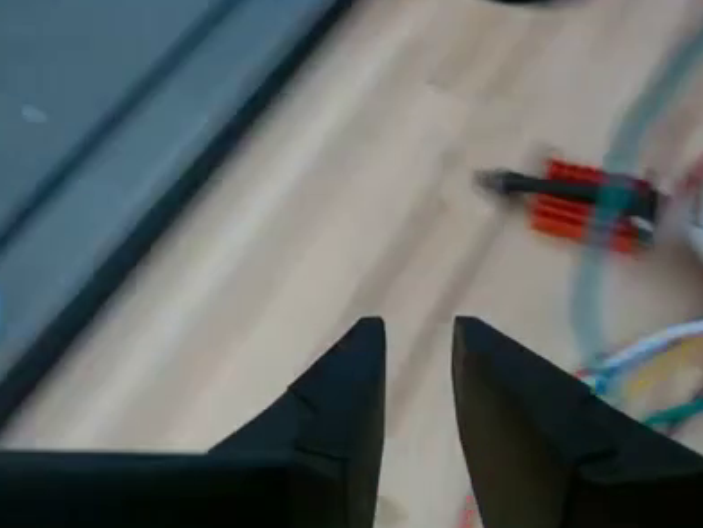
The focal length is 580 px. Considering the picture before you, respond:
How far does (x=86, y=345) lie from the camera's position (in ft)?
1.208

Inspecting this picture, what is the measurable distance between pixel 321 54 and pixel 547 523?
43.3 cm

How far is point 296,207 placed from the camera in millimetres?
387

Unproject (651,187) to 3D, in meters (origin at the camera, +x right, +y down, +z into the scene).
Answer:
(0.165, -0.042, 0.315)

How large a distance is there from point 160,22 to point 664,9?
1.771 meters

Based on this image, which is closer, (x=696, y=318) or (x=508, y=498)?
(x=508, y=498)

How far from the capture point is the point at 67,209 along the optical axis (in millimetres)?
1533

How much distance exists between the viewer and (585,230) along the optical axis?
0.327m

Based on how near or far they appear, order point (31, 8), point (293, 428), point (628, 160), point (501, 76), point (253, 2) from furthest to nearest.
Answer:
1. point (31, 8)
2. point (253, 2)
3. point (501, 76)
4. point (628, 160)
5. point (293, 428)

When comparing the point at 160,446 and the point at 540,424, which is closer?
the point at 540,424

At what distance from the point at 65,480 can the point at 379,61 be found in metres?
0.435

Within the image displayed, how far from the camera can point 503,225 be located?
350mm

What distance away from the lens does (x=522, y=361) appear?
0.083 meters

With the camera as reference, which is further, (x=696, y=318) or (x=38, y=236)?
(x=38, y=236)

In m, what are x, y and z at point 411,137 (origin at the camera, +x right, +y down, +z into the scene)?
(0.041, -0.087, 0.396)

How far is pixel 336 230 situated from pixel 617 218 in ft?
0.546

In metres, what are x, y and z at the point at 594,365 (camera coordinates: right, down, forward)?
(0.127, 0.053, 0.302)

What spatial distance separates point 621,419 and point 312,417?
3.5 centimetres

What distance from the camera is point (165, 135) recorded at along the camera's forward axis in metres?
1.597

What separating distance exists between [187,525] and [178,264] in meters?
0.363

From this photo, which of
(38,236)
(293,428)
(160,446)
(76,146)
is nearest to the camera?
(293,428)

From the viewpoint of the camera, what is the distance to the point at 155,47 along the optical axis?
1.793m

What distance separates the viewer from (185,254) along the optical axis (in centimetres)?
38.7
